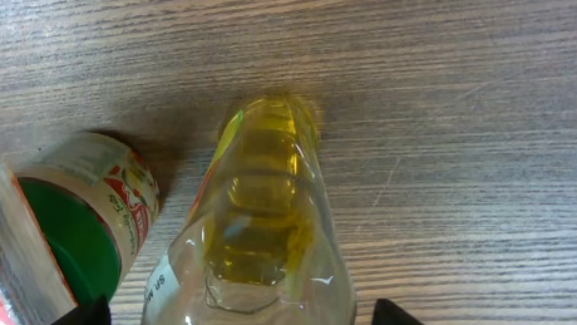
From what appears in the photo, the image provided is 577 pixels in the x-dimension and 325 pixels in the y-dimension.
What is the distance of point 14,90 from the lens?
0.185 metres

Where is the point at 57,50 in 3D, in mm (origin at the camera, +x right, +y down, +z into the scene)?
(-108, -52, 179)

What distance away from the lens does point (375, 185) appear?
0.206m

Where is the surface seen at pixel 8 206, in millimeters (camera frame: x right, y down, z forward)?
(-77, 12, 103)

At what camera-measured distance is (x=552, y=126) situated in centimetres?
19.6

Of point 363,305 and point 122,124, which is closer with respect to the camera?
point 122,124

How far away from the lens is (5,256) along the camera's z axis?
0.100 metres

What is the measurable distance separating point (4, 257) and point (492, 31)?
196 mm

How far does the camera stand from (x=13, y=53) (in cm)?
17.9

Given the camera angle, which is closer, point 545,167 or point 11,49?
point 11,49

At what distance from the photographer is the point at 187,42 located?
7.04 inches

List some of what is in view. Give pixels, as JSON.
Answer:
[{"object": "bottle", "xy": [262, 183]}]

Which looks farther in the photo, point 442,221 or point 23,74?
point 442,221

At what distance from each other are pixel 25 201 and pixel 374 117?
146 millimetres

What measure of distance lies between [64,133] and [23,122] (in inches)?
0.86

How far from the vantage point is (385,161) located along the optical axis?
0.201 m

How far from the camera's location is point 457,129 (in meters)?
0.196

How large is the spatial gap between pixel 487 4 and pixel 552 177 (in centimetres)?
8.8
